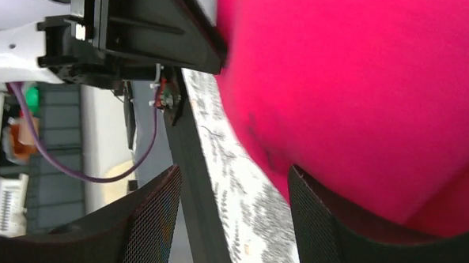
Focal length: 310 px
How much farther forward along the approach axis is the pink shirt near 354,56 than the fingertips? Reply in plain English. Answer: The forward distance from the fingertips along the gripper's axis to the pink shirt near 354,56 is 21 mm.
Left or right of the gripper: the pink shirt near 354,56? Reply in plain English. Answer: The pink shirt near 354,56 is positioned to the gripper's right.
